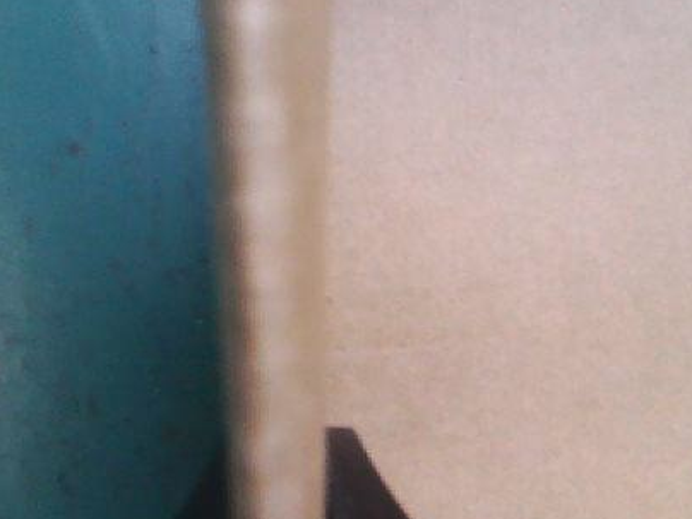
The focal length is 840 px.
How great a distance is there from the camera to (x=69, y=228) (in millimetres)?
184

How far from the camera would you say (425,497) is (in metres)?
0.193

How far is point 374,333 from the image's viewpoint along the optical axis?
7.49 inches

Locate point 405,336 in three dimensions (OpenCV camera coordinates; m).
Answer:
(0.013, 0.017, 0.191)

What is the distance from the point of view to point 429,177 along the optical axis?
0.188m

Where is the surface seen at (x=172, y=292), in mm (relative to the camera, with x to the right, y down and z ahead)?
(-39, 7, 186)

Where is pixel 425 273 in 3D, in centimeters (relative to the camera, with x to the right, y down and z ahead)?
(1.8, 0.3, 19.0)

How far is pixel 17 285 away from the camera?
0.184m

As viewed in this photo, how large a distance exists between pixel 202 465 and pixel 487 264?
0.079 meters

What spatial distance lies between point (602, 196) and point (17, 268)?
13.0cm

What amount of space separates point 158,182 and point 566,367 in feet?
0.328

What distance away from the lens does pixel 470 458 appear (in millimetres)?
194

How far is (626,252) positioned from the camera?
7.60 inches

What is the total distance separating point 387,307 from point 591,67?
0.068 metres

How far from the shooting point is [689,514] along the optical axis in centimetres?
19.6

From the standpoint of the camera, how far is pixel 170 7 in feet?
0.587

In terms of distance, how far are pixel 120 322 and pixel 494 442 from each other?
0.088 m

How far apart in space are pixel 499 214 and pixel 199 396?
0.257 ft
